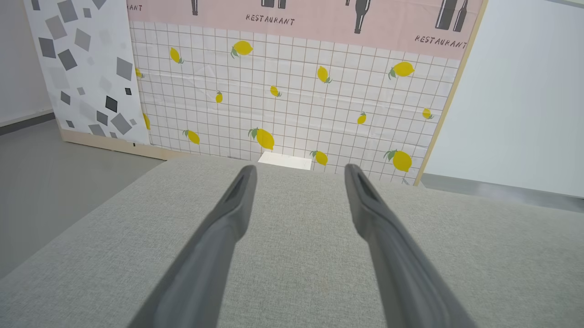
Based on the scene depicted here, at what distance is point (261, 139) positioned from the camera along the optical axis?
0.96 m

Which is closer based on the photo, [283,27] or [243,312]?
[243,312]

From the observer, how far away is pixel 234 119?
94.4 cm

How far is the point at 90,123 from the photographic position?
1081 millimetres

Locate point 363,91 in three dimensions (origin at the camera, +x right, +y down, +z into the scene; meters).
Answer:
(0.267, -0.236, 0.820)

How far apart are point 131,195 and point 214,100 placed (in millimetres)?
645

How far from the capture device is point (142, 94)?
0.96 m

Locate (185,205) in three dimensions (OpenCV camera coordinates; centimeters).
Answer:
(-15.7, 7.6, 32.7)

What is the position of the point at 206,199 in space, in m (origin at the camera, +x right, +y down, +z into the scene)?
(-0.131, 0.070, 0.342)

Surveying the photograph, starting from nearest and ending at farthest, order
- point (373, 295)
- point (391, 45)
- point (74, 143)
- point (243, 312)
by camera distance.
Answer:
point (243, 312), point (373, 295), point (391, 45), point (74, 143)

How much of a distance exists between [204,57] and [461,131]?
1142 millimetres

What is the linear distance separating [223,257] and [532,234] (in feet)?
1.60

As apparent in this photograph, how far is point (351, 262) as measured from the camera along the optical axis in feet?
0.84

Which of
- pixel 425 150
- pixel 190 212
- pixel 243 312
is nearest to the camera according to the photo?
pixel 243 312

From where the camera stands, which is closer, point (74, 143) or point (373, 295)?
point (373, 295)

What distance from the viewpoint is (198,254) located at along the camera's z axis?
6.2cm

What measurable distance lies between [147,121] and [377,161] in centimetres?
104.5

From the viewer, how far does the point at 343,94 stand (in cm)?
83.6

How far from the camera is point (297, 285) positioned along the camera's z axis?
228 millimetres

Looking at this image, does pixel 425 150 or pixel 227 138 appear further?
pixel 227 138

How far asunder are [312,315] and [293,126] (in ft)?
2.50

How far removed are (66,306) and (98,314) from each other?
35mm

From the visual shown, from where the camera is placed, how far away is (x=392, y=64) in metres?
0.77
